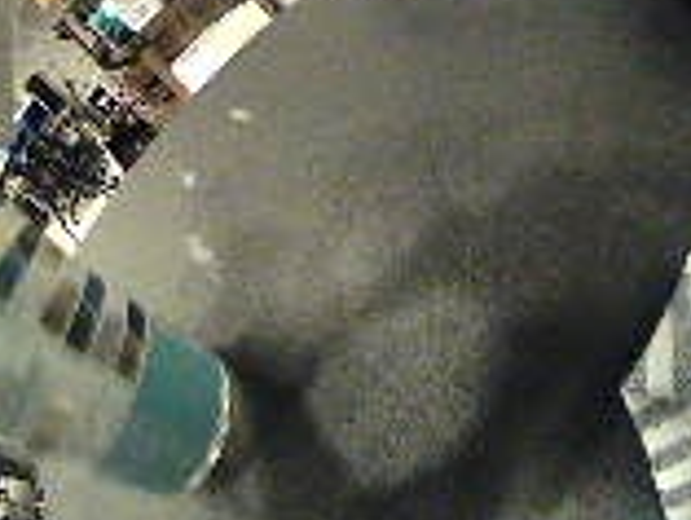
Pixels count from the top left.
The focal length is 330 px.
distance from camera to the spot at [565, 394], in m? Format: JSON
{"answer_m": 0.080}

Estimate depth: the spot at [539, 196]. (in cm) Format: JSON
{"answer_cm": 10.9}

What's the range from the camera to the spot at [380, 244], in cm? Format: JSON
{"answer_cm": 13.4}

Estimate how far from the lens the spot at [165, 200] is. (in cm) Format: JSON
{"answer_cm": 25.0}

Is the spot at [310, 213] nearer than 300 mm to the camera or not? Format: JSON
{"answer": true}

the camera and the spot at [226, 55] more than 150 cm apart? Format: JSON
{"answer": false}

